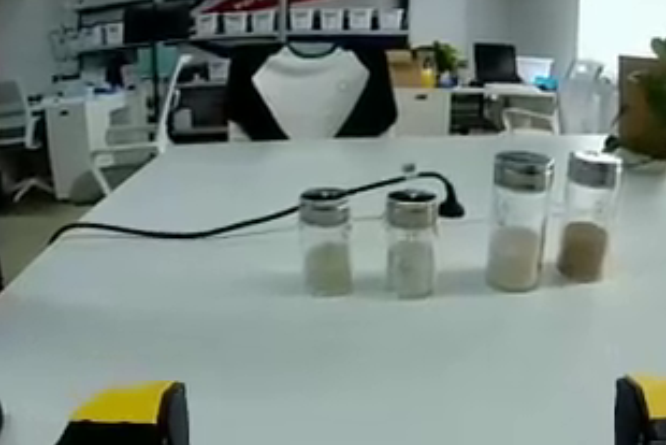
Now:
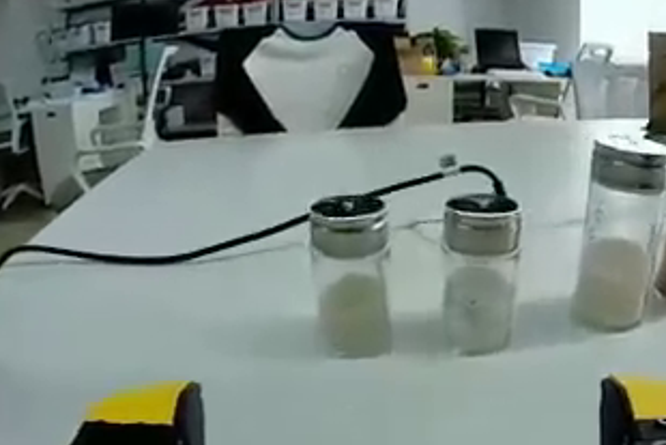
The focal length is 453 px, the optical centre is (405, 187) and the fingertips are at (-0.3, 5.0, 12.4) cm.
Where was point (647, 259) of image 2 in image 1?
[539, 241]
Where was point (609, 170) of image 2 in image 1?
[503, 176]
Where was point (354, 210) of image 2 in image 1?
[329, 197]
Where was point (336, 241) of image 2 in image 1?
[315, 215]
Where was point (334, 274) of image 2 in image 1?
[314, 241]
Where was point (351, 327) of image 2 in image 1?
[326, 277]
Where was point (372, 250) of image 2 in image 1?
[339, 222]
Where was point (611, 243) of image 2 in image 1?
[513, 229]
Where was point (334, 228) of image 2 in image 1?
[314, 207]
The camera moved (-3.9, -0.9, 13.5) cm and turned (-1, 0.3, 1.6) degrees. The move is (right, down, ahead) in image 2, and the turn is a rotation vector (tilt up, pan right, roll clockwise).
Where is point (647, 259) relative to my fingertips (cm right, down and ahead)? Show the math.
In image 1: (539, 241)
Lens distortion: too large to triangulate
Estimated depth ~ 26.4 cm
Right of the camera ~ 15.9 cm
Down from the camera ~ 4.7 cm
From the fingertips = (right, down, depth) - fingertips = (15.9, 4.7, 26.4) - (-0.3, 5.0, 12.4) = (16.2, -0.3, 14.0) cm
Between the fingers? no
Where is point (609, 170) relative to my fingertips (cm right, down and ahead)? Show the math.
In image 1: (503, 176)
Lens distortion: too large to triangulate
Estimated depth ~ 25.4 cm
Right of the camera ~ 12.3 cm
Down from the camera ~ -1.0 cm
From the fingertips = (right, down, depth) - fingertips = (12.3, -1.0, 25.4) - (-0.3, 5.0, 12.4) = (12.6, -6.0, 13.0) cm
Between the fingers? no
